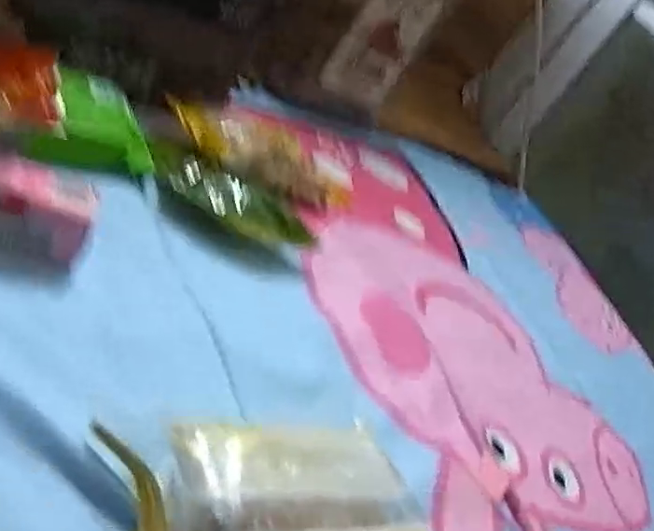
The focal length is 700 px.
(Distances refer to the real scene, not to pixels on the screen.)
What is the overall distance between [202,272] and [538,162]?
0.59 meters

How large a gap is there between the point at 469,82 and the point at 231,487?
0.71 metres

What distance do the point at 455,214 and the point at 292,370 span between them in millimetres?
283

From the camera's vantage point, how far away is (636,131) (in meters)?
0.69

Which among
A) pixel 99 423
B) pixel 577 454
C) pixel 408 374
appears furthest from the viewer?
pixel 577 454

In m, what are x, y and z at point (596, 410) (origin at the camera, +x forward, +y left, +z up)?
(0.410, -0.172, -0.086)

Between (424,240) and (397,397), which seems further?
(424,240)

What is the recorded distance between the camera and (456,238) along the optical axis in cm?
47.1

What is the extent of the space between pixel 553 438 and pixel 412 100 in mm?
429

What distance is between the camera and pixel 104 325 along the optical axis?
0.722 feet

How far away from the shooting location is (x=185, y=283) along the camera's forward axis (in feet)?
0.86

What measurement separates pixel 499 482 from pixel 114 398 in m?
0.17

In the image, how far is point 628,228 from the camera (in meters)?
0.69

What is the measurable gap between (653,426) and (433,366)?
23.8 cm

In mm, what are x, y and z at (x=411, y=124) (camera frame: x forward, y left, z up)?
(612, -76, 127)

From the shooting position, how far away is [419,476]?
257 mm

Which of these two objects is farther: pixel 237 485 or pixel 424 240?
pixel 424 240

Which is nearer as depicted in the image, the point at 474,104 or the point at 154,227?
the point at 154,227

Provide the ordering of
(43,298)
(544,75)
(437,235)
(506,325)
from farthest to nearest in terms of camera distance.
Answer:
(544,75) > (437,235) > (506,325) > (43,298)

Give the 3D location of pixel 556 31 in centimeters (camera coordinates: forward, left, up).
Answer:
(75.8, -26.9, 28.3)

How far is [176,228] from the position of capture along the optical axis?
288 millimetres

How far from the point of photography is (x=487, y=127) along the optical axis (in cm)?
81.1

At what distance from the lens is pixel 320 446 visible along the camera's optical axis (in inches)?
7.43
